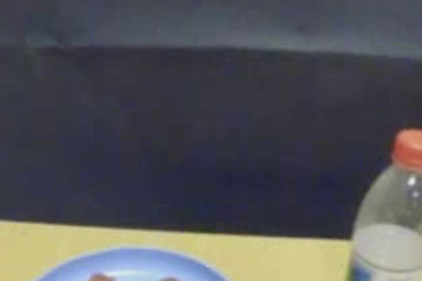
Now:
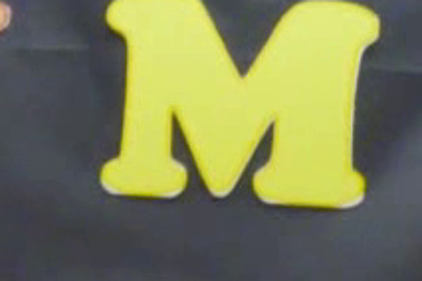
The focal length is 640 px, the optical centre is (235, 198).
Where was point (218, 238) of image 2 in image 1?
out of view
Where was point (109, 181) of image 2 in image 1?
out of view
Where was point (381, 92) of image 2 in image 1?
out of view
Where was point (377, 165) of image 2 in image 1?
out of view
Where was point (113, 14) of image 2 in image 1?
out of view
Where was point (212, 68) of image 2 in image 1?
out of view
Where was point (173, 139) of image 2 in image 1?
out of view
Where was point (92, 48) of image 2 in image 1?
out of view
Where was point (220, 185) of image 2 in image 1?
out of view
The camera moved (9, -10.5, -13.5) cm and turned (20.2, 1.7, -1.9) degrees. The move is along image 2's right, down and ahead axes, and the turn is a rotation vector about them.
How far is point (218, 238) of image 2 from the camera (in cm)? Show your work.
In image 1: out of view, so can't triangulate
Depth ≈ 86.5 cm
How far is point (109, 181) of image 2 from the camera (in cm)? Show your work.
In image 1: out of view, so can't triangulate
Depth ≈ 85.1 cm
